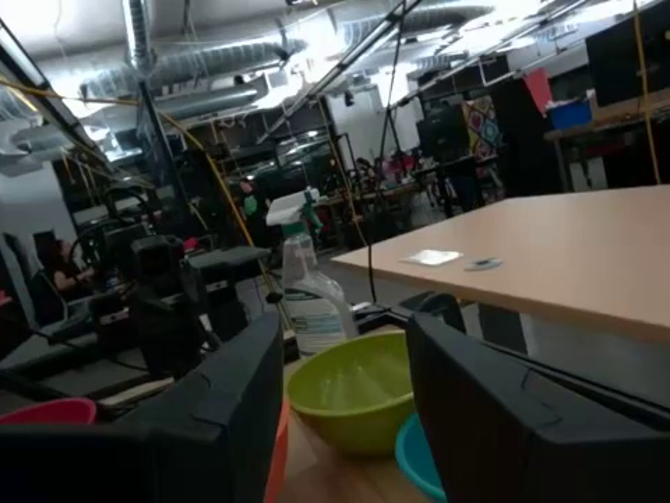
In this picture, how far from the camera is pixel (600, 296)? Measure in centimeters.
60.3 centimeters
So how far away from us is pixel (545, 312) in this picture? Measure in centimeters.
63.8 centimeters
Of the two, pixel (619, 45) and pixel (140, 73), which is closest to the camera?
pixel (619, 45)
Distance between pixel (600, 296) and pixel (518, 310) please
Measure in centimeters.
11.2 centimeters
